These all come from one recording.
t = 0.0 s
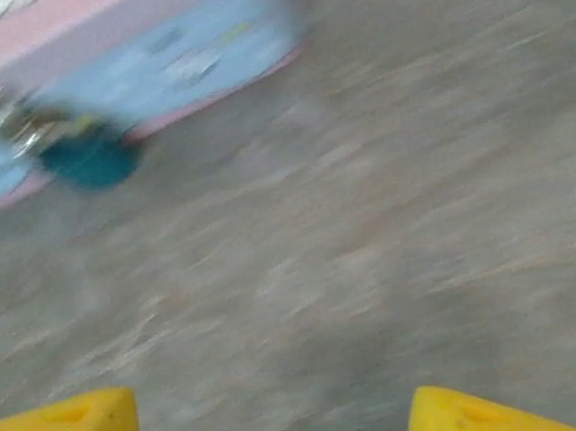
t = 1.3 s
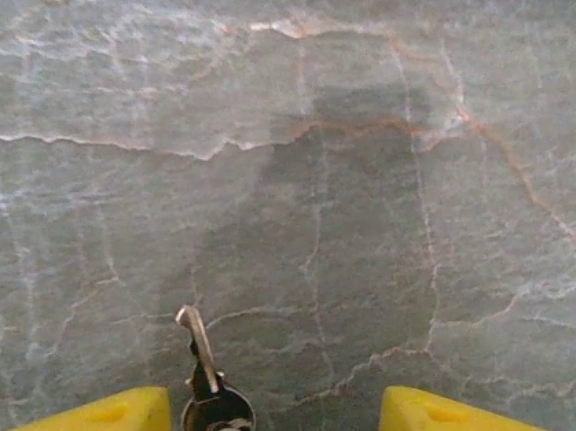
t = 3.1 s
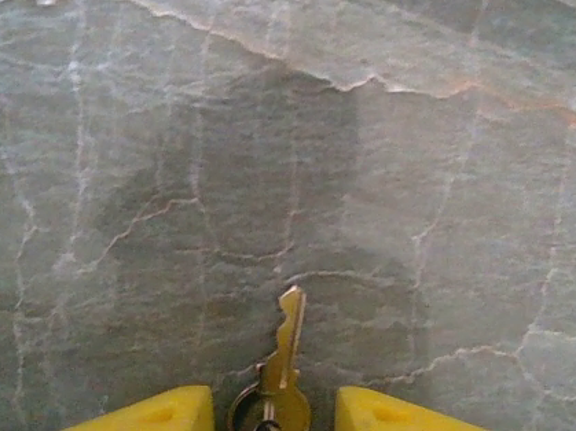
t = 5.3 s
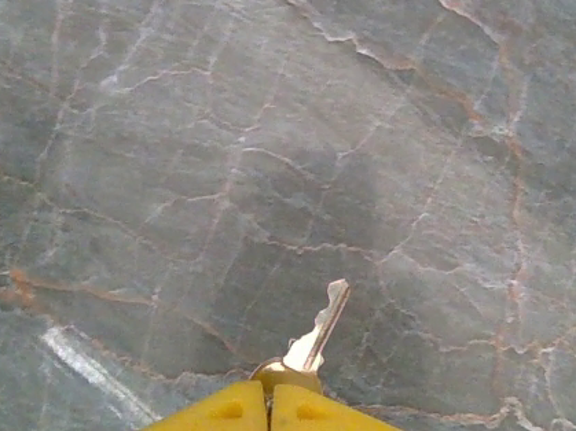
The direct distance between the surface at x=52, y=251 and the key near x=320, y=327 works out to 69mm.
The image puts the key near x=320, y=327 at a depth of 130mm.
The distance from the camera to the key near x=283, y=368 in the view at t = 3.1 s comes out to 92mm.
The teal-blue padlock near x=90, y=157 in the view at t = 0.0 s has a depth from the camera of 174mm.
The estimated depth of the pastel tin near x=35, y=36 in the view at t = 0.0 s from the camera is 122mm.
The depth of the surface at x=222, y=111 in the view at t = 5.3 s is 130mm.
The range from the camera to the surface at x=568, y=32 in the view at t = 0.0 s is 165mm.
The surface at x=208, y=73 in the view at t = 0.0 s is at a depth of 169mm.
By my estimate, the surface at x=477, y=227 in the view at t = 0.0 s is 165mm from the camera.
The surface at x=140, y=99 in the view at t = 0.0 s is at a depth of 168mm.
